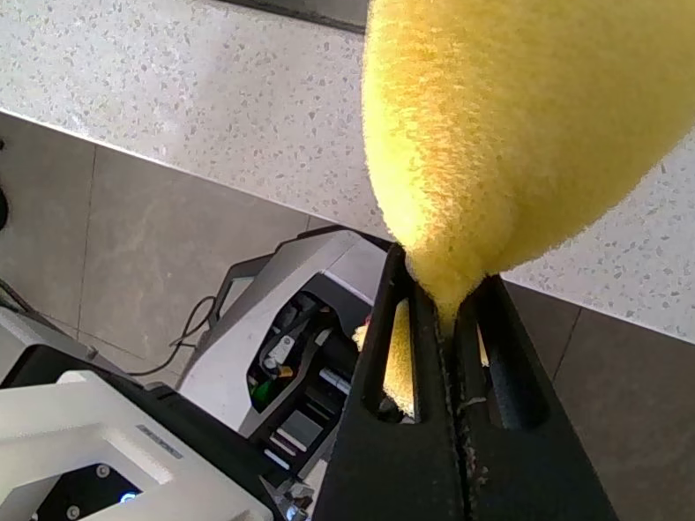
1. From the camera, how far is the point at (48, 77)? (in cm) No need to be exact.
Approximately 39 cm.
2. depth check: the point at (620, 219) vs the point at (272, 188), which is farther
The point at (272, 188) is the more distant one.
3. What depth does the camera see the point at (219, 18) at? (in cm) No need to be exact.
I'd say 33 cm.
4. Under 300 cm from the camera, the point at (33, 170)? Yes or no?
yes
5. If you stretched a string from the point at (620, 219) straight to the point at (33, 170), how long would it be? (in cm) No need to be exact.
Just about 169 cm.
